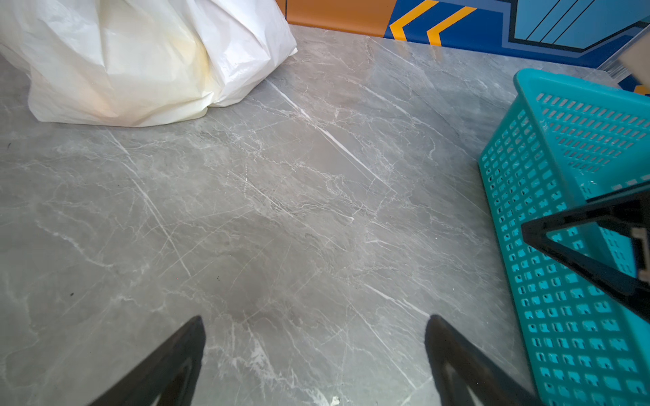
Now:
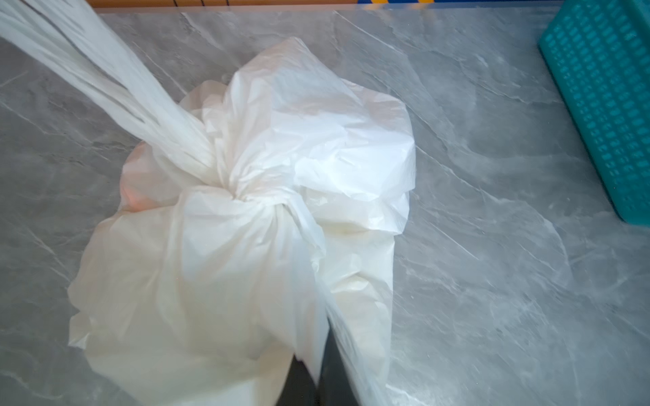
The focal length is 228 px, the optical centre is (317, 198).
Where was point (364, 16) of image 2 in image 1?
[390, 42]
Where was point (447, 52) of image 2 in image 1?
[455, 74]
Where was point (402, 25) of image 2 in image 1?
[419, 52]
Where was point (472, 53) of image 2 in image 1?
[474, 78]
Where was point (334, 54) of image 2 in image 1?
[368, 61]
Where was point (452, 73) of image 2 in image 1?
[460, 87]
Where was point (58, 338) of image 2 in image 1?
[117, 217]
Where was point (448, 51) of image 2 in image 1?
[455, 73]
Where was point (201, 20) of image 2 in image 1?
hidden
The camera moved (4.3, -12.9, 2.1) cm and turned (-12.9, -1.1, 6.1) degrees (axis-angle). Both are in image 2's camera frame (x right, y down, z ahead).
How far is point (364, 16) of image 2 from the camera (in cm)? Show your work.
Same point in image 1: (390, 42)
Lens distortion: small, but non-square pixels can throw off triangulation
Depth by eye ≈ 33.9 cm
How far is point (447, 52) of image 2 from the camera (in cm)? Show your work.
Same point in image 1: (455, 74)
Lens distortion: small, but non-square pixels can throw off triangulation
Depth by eye ≈ 33.6 cm
